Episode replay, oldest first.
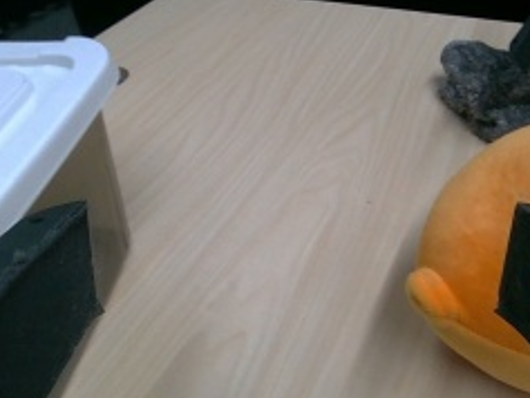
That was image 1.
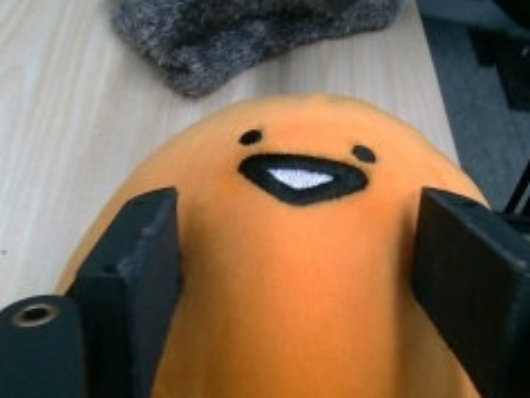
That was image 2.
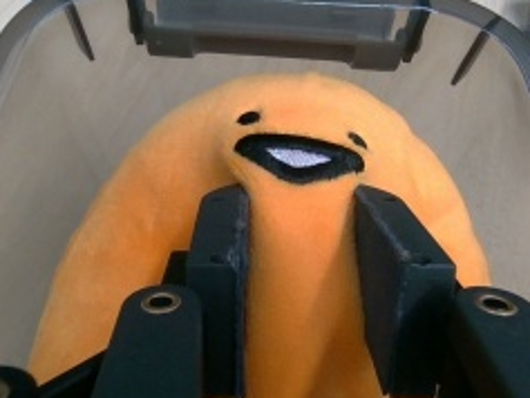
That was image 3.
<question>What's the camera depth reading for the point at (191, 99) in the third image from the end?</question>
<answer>Approx. 46 centimeters</answer>
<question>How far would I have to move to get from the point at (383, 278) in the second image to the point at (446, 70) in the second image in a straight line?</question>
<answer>Approx. 137 centimeters</answer>
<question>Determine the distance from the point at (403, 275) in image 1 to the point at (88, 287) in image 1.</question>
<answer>Approx. 24 centimeters</answer>
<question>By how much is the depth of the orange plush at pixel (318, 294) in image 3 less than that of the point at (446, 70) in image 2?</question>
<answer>123 centimeters</answer>
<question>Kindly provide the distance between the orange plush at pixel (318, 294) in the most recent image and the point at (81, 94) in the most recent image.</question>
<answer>Approx. 12 centimeters</answer>
